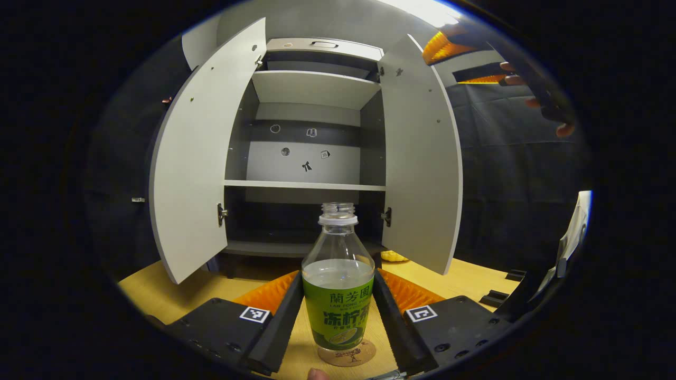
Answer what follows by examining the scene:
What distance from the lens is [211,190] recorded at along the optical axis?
30.7 cm

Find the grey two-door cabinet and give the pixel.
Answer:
[311,89]

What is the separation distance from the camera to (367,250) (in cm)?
46.1

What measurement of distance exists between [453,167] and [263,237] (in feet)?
1.887

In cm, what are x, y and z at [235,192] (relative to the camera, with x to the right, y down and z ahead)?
(-33.1, 0.3, 48.3)

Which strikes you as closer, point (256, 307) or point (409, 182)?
point (256, 307)

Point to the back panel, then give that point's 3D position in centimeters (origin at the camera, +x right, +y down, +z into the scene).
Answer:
(306, 158), at (-13.0, -16.5, 71.2)

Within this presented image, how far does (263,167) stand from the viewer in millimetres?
664

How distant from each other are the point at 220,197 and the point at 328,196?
1.457ft

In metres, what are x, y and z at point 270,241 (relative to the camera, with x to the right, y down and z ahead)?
(-0.207, 0.178, 0.482)

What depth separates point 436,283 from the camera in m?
0.404

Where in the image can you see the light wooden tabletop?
(174, 295)

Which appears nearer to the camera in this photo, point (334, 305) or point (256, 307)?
point (256, 307)

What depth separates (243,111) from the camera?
1.521 ft

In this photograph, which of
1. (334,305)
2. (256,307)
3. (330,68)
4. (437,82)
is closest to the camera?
(256,307)

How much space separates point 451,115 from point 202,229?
56.0 centimetres

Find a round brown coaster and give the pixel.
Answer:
(347, 353)

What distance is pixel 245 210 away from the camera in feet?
1.976

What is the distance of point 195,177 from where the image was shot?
0.237m

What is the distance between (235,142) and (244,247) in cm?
36.7

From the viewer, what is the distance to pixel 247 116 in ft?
1.740
